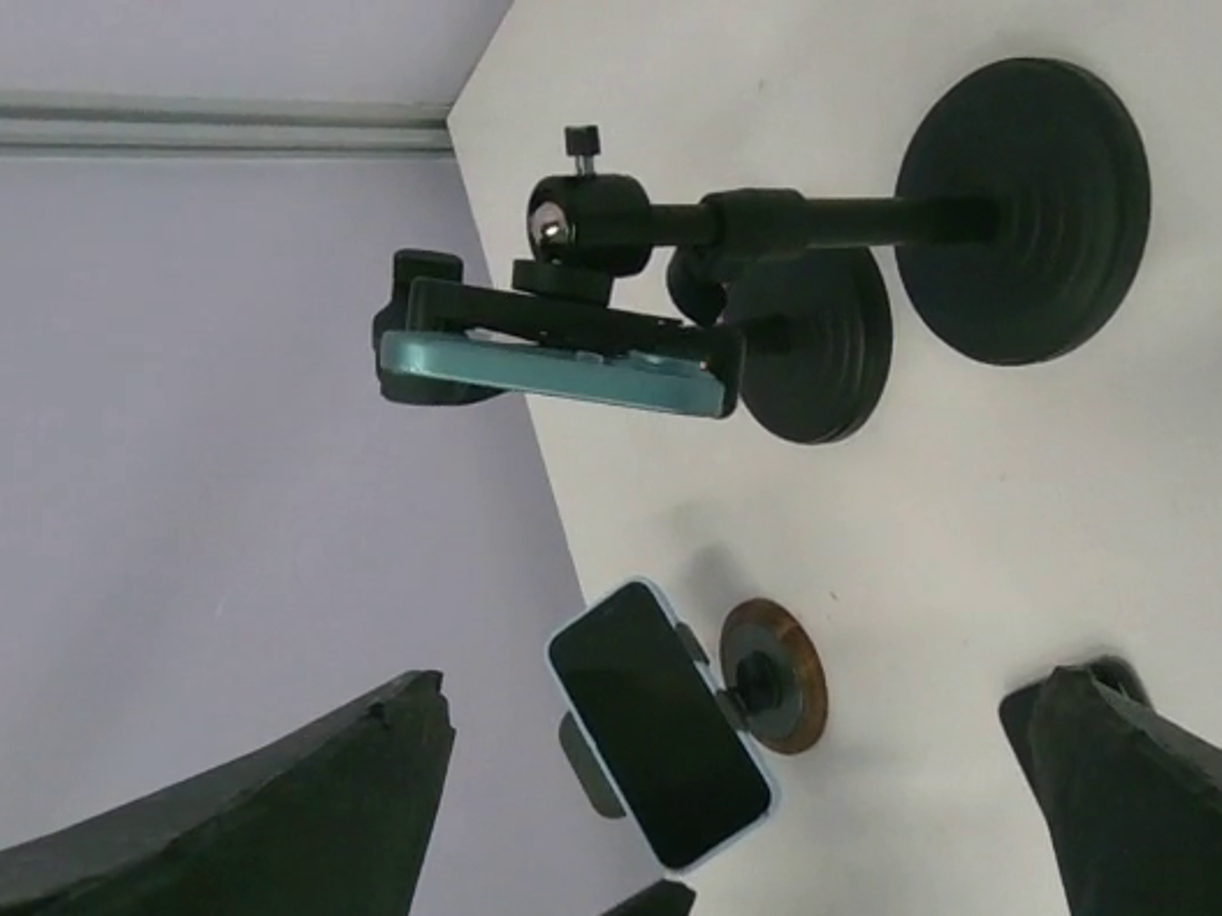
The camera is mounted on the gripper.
> What does the phone at (671,743) measure lengthwise?
About 5.8 inches, I think.
> Jaw opening for the phone at (671,743)?
3.0 inches wide.
